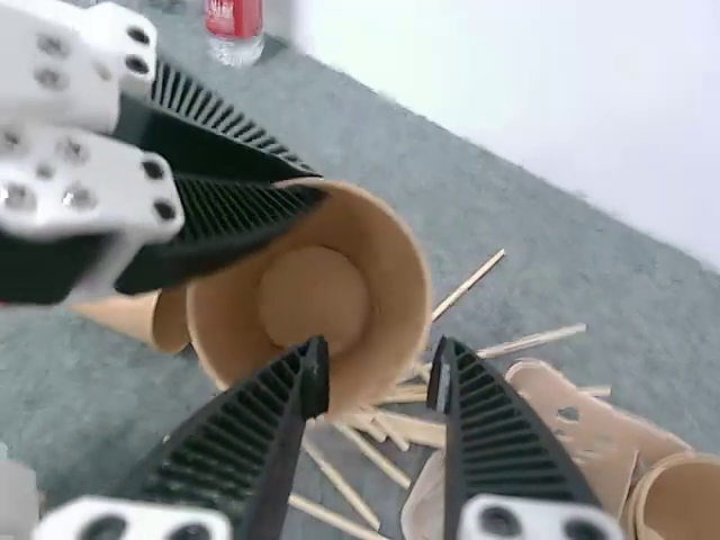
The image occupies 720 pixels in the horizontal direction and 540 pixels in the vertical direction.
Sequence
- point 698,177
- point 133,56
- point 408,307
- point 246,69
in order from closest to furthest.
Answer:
1. point 133,56
2. point 408,307
3. point 698,177
4. point 246,69

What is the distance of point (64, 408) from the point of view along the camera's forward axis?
0.348 meters

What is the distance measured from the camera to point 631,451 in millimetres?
244

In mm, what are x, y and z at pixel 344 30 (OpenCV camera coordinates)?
(-30, -263, 558)

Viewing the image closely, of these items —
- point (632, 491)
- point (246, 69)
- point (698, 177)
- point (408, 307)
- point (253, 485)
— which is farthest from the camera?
point (246, 69)

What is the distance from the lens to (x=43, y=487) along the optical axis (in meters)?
0.320

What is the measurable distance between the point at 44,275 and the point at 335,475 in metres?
0.285

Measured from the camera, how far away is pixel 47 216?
0.092m

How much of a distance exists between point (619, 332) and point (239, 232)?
405 mm

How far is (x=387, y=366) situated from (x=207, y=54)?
540mm

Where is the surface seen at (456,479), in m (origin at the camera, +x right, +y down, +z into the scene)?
(0.014, 0.036, 0.087)

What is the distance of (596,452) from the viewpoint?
261 mm

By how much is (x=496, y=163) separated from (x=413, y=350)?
426 mm

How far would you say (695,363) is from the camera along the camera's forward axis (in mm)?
440

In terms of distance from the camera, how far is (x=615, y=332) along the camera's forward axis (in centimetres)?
44.7

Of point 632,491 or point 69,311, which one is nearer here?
point 632,491

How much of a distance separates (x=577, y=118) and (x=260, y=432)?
474 millimetres

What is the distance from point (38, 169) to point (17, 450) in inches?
12.57

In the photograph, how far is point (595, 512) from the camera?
0.247 ft

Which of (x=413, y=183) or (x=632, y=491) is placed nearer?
(x=632, y=491)

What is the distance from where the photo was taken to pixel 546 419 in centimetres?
26.4

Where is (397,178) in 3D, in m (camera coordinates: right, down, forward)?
(0.026, -0.094, 0.515)

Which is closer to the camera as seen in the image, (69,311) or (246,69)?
(69,311)
